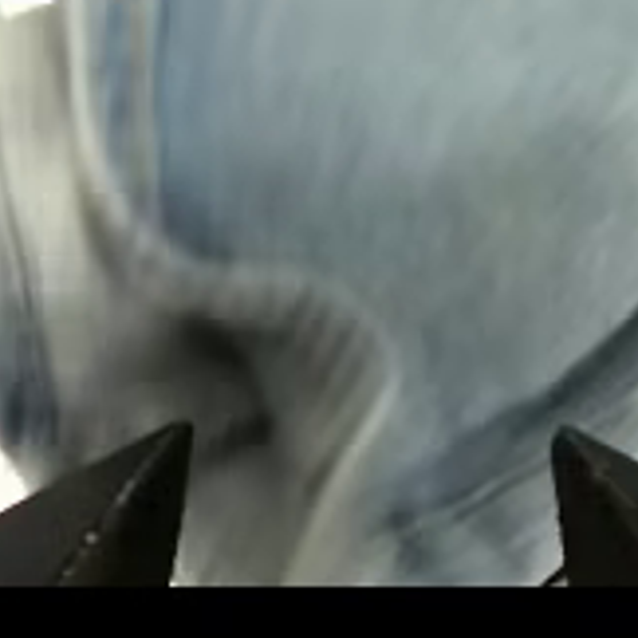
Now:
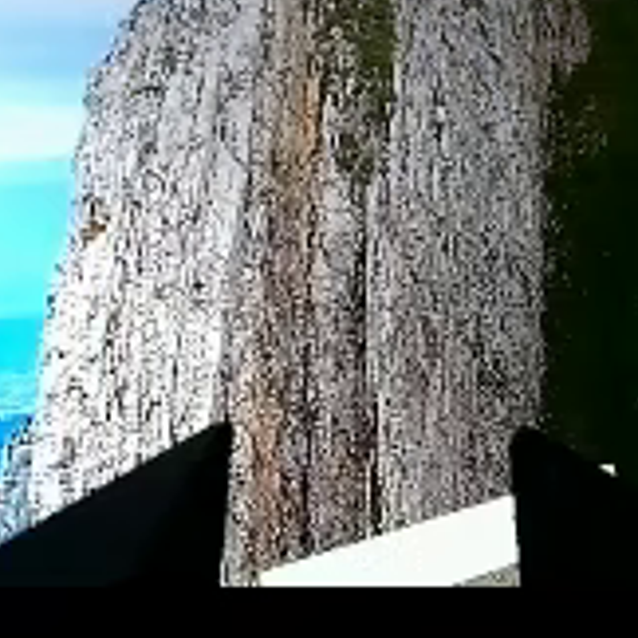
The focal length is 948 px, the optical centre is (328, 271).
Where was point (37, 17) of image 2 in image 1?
out of view
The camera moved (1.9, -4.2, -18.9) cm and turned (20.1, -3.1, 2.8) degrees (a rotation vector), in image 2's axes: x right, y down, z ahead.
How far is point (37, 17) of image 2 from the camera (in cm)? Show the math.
In image 1: out of view, so can't triangulate
Estimated depth ≈ 44.2 cm
